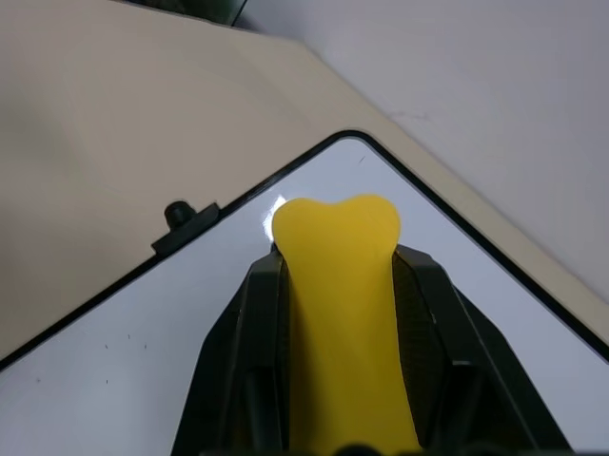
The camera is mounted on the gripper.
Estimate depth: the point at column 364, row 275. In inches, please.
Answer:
3.7 in.
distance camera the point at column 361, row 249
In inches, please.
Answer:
3.8 in.
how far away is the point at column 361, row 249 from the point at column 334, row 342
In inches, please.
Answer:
1.0 in.
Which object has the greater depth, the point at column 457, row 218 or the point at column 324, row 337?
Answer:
The point at column 457, row 218.
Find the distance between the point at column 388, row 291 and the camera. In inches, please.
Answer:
3.6 in.
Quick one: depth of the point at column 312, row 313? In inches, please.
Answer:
3.6 in.
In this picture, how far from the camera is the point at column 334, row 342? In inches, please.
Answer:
3.5 in.
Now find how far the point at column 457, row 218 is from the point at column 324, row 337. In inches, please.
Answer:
2.7 in.
